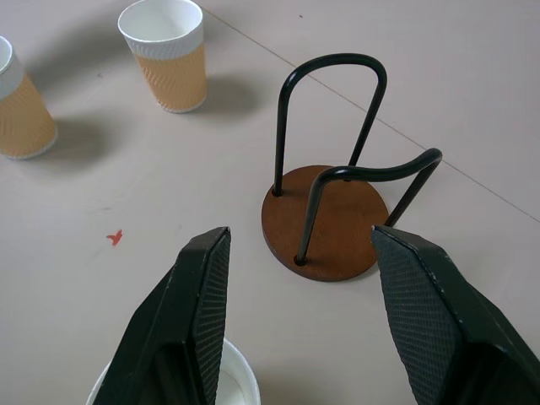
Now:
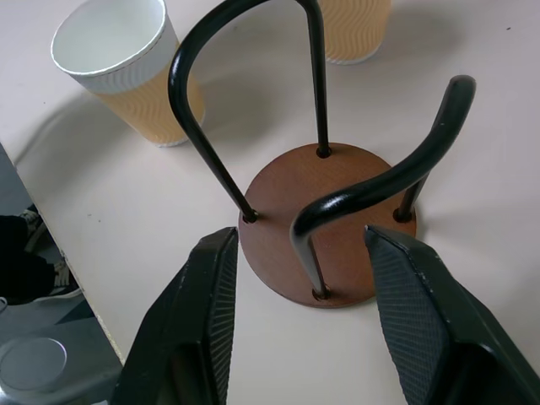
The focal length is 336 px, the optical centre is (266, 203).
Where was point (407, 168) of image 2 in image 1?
on the gripper
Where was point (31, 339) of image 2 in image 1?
out of view
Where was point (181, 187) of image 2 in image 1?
[24, 197]
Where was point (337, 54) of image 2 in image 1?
[170, 106]
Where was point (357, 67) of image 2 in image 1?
[186, 117]
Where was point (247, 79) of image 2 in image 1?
[100, 118]
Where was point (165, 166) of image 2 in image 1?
[14, 180]
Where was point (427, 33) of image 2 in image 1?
[240, 99]
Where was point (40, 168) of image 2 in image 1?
out of view
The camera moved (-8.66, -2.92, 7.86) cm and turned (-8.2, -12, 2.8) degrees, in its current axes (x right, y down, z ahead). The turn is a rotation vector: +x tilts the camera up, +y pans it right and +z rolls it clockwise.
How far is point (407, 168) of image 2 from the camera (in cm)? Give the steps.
Same point in image 1: it moves with the camera, so can't triangulate
Depth by eye ≈ 8.0 cm
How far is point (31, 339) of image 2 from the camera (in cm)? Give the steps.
Same point in image 1: out of view, so can't triangulate
Depth by eye ≈ 36.3 cm
